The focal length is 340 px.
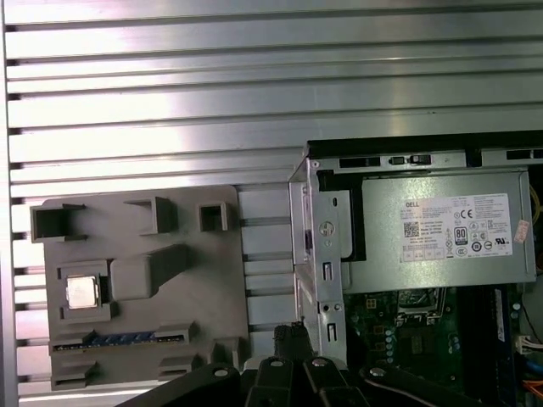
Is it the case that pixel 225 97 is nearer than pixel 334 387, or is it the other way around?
pixel 334 387

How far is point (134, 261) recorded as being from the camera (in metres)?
0.236

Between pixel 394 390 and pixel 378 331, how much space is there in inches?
11.38

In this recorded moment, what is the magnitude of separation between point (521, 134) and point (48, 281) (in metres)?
0.460

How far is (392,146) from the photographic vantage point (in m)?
0.217

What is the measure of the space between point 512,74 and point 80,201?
0.529 m

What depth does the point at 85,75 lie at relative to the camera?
38.6cm

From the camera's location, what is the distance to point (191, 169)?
38.5cm

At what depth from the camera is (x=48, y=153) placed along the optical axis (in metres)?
0.383

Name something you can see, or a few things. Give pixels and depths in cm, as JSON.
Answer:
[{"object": "cpu", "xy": [81, 291], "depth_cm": 35.7}]

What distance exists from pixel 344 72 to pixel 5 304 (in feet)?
1.547

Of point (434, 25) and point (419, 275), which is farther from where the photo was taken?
point (434, 25)

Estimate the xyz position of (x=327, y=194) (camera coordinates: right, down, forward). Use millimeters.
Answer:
(35, -8, 214)

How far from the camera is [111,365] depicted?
1.206 ft

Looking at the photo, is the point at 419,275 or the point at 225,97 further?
the point at 225,97

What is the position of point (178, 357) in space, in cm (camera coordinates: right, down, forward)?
(-10.3, 16.6, 36.8)

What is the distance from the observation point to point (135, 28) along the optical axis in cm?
38.9

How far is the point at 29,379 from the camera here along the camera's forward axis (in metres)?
0.373
